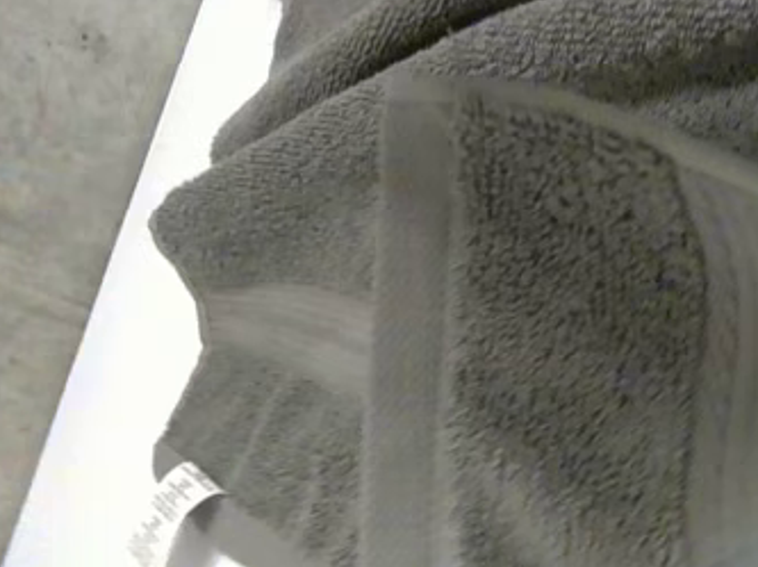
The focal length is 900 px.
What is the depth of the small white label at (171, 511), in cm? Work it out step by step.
Physical size ≈ 4.1 cm
Edges: (135, 557), (202, 472)
Size in the image = sqrt((202 - 135)^2 + (557 - 472)^2) = 108 px
Distance = focal length * physical size / size in the image = 900 * 4.1 / 108 = 34.2 cm
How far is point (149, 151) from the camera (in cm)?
72.3
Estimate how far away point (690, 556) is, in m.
0.192
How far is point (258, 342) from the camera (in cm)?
37.9
